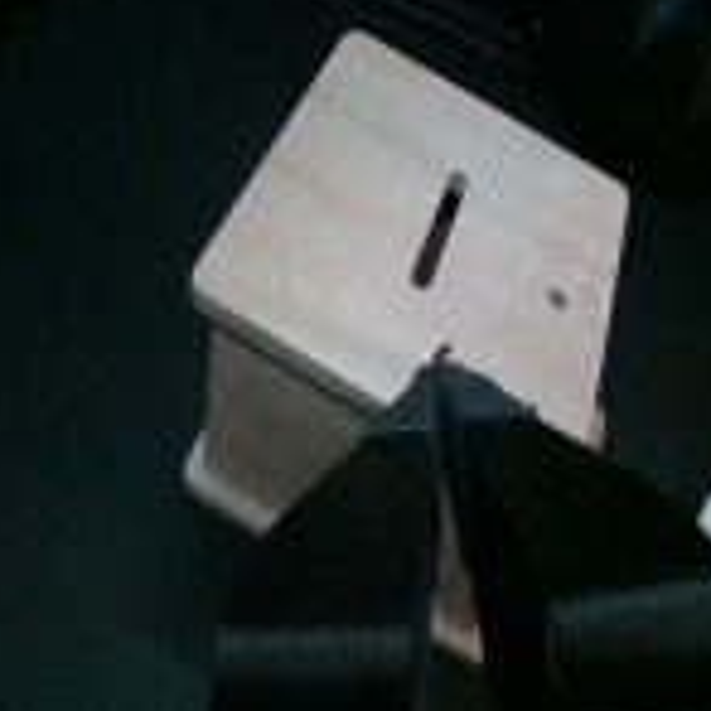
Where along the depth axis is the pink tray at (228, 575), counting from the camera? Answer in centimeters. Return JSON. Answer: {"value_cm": null}
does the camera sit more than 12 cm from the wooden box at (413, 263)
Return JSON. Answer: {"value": true}
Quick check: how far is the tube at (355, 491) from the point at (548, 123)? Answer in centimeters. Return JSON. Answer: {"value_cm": null}
